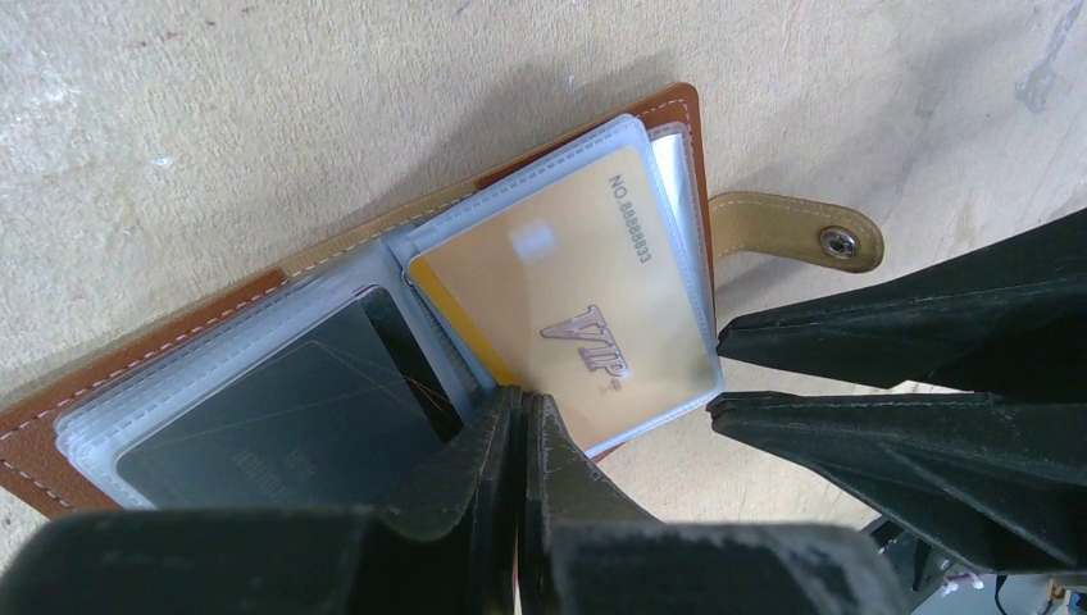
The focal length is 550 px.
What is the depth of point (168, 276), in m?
0.103
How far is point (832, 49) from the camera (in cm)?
16.3
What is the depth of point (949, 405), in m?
0.112
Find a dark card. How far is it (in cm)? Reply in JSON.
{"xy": [322, 426], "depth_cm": 11.1}
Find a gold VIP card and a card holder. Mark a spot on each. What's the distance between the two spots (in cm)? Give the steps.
Gold VIP card: pixel (556, 287), depth ≈ 12.6 cm
Card holder: pixel (39, 477), depth ≈ 10.3 cm
Difference across the image ≈ 10.4 cm
Depth difference = 12.6 - 10.3 = 2.3 cm
Straight-line distance = √(difference across the image² + depth difference²) = √(10.4² + 2.3²) = 10.7 cm
